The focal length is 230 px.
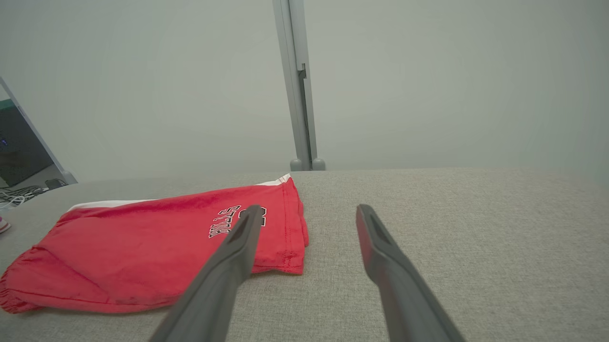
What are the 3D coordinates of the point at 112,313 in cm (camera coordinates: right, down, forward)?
(-17.2, 11.1, 20.4)

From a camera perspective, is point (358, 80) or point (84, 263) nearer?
point (84, 263)

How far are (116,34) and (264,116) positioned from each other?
0.455m

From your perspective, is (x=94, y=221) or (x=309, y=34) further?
(x=309, y=34)

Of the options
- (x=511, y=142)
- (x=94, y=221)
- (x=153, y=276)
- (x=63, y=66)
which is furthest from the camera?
(x=63, y=66)

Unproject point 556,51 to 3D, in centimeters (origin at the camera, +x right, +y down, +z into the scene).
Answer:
(55.7, -30.6, 48.0)

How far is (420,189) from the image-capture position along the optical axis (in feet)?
1.047

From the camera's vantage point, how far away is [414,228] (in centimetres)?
25.3

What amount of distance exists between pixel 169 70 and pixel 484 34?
0.793 metres

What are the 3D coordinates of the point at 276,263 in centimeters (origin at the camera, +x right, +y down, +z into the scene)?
(-2.5, 6.7, 21.2)

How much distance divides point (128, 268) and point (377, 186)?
0.992ft

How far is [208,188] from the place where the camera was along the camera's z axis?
0.386m

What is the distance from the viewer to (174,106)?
71.3cm

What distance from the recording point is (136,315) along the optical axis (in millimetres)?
199

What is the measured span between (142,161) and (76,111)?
261 mm

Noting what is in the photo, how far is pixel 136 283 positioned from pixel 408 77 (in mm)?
651

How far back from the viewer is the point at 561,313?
0.538 feet

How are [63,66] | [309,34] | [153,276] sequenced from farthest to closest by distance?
1. [63,66]
2. [309,34]
3. [153,276]

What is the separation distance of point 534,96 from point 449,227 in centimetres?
55.7

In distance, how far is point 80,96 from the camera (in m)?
0.738

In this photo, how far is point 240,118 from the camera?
2.302ft

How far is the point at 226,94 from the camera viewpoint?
671 mm

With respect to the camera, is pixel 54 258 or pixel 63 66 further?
pixel 63 66
